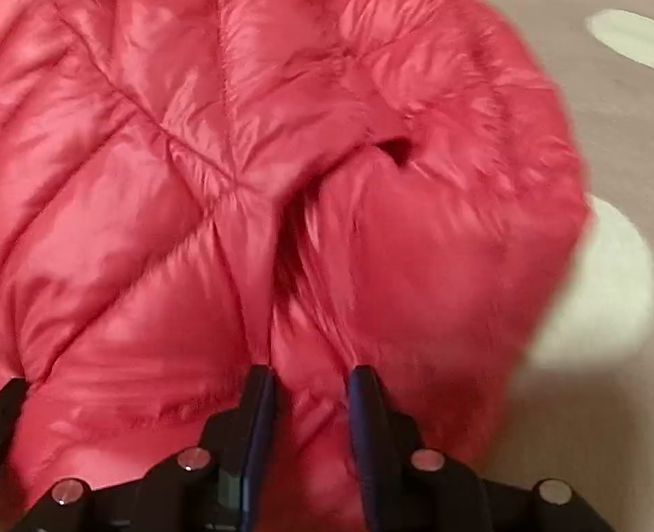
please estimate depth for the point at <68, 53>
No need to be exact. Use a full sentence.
In camera coordinates, the point at <68, 53> has a depth of 12 cm.
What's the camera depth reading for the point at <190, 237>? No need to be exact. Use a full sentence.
The point at <190, 237> is at a depth of 12 cm.
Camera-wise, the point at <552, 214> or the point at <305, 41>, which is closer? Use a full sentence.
Between the point at <552, 214> and the point at <305, 41>, the one closer to the camera is the point at <552, 214>.
